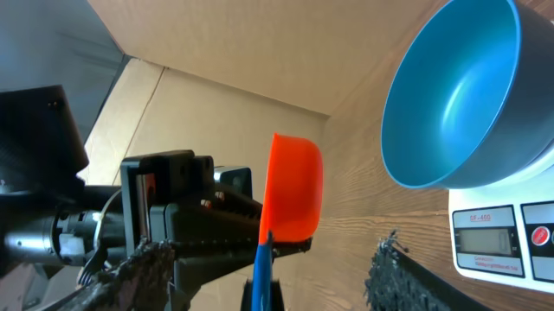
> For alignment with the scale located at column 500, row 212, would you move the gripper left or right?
right
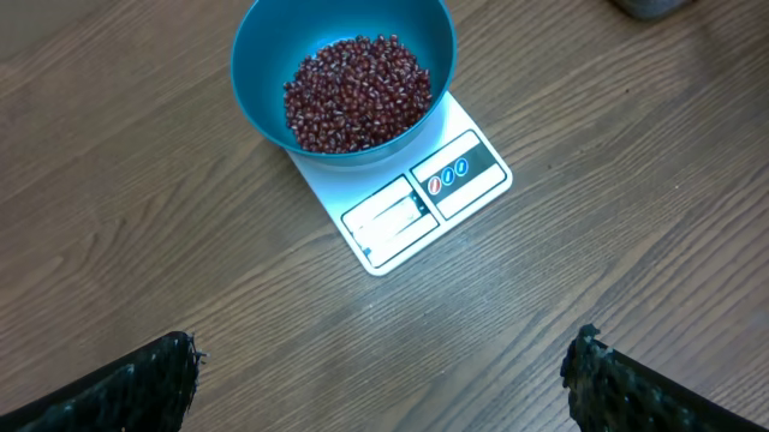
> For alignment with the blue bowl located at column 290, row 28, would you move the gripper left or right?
left
